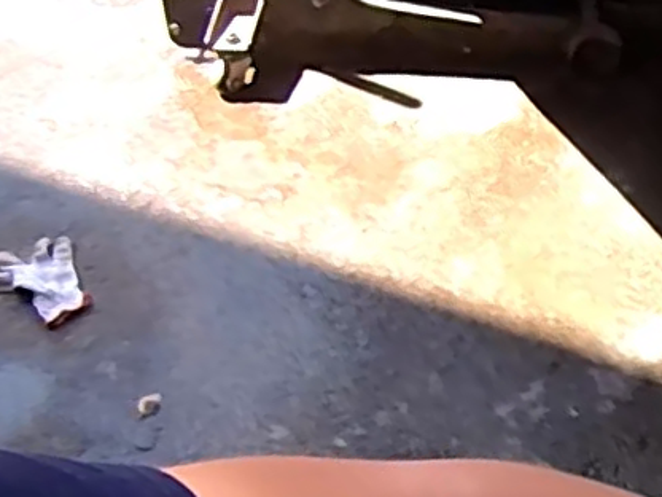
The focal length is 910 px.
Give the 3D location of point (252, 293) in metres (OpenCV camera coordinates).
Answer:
(-0.102, 0.059, 1.172)

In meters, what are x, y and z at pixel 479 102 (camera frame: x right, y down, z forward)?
(0.232, -0.227, 1.423)

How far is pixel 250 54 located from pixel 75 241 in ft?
1.42

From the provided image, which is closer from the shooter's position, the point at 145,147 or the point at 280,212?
the point at 280,212

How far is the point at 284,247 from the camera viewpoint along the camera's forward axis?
1.23 metres

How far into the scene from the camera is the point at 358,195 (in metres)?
1.29

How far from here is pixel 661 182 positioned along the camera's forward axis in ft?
4.17

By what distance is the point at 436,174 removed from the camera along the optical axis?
4.254 ft

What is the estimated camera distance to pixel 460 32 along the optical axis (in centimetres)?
143.1

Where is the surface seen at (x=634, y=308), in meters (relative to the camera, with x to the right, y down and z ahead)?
(0.365, 0.072, 1.108)

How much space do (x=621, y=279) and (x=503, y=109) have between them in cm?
37.9

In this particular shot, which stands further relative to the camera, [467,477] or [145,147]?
[145,147]

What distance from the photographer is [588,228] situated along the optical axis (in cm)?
120.5

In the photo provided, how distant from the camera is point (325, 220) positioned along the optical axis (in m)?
1.26

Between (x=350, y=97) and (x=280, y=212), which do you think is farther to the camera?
(x=350, y=97)

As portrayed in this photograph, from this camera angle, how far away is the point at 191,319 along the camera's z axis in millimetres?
1161

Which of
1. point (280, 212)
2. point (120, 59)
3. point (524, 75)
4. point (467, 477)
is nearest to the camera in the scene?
point (467, 477)

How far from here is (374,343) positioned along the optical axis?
1091mm

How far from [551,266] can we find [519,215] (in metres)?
0.10

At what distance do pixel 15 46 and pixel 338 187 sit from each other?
2.424 feet

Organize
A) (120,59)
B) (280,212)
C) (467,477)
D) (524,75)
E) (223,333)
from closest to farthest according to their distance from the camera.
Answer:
(467,477)
(223,333)
(280,212)
(524,75)
(120,59)

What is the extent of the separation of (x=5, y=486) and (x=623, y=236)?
1.03 m

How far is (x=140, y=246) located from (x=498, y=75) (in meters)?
0.62
